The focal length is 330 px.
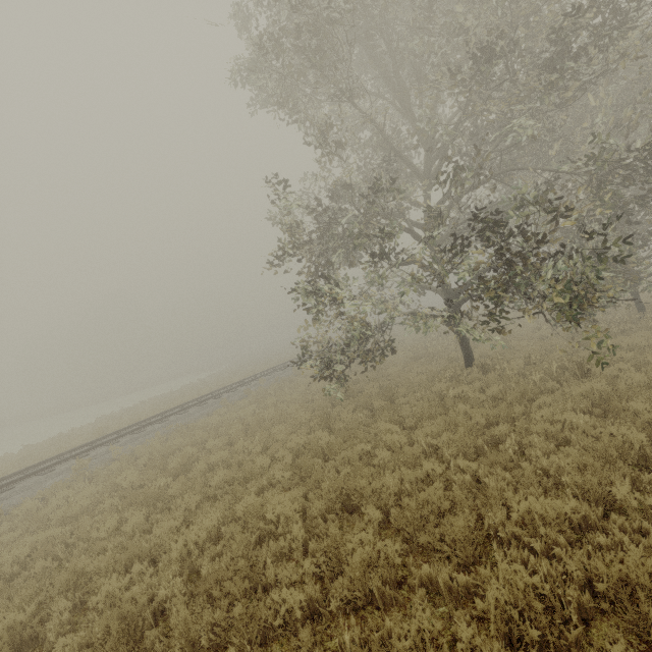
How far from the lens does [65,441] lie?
20172 mm

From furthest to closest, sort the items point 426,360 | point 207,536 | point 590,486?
point 426,360 → point 207,536 → point 590,486

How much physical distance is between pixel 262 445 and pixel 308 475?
305 centimetres

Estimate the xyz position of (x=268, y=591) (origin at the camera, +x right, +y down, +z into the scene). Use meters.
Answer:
(-0.86, 3.98, 4.89)

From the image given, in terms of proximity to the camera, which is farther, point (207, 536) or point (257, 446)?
point (257, 446)

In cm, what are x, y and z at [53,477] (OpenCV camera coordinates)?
(-1038, 576, 1241)

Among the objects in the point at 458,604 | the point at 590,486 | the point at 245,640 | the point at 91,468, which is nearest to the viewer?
the point at 245,640

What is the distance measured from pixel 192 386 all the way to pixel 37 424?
2842 centimetres

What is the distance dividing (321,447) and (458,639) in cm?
577

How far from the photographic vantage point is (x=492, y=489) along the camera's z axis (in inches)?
222

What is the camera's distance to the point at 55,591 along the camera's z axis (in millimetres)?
5562

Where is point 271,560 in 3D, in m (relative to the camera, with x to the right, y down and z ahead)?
(-0.91, 3.91, 5.43)

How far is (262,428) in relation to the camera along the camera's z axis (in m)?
12.0

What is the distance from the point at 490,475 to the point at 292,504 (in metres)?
3.90

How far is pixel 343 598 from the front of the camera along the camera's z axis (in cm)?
418

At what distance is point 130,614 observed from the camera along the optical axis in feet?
15.1

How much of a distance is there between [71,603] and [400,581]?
5539 mm

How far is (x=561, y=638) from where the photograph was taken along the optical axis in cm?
321

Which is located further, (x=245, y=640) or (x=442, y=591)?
(x=442, y=591)

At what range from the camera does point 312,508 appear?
6148mm

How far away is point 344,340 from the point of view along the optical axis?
41.5 ft

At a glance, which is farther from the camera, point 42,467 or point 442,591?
point 42,467
